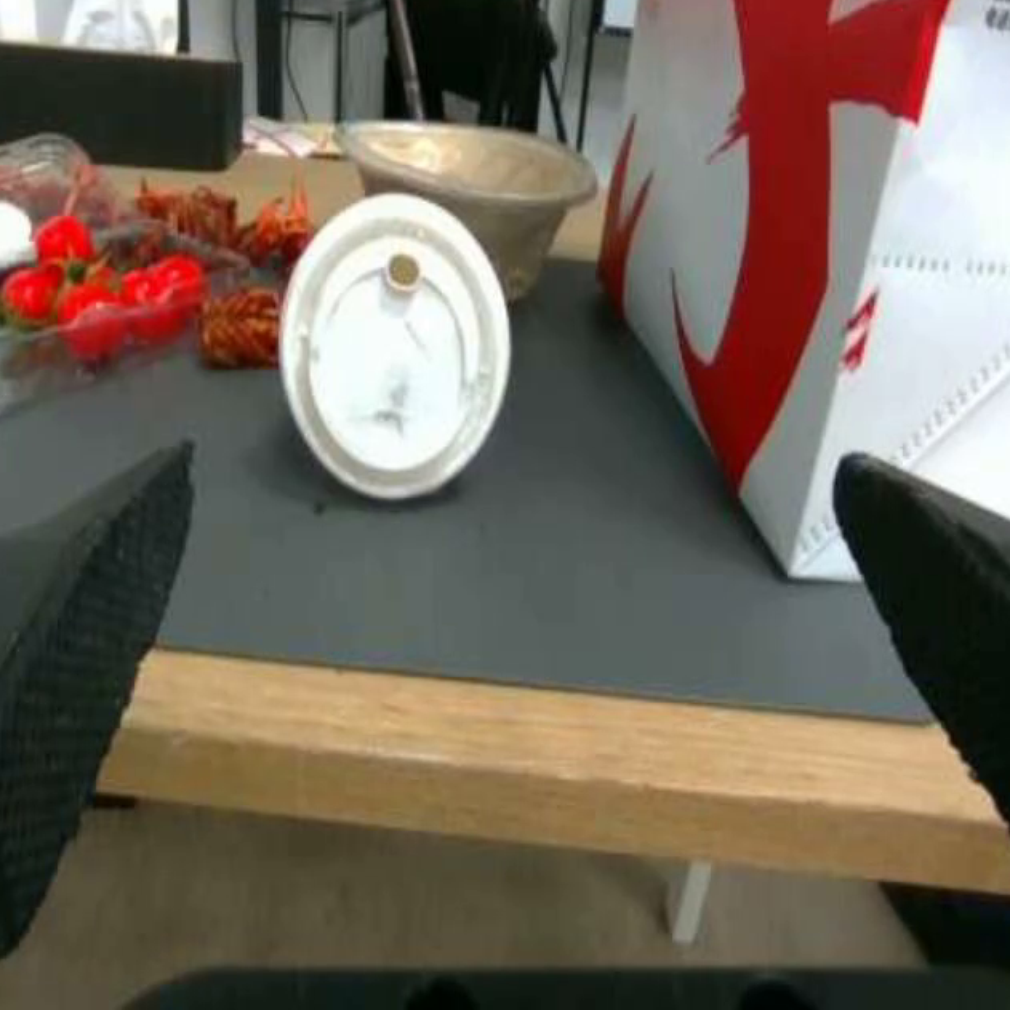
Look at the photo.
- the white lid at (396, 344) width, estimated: 9.1 cm
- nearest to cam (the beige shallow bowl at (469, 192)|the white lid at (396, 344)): The white lid
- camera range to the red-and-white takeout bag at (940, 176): 25.0 cm
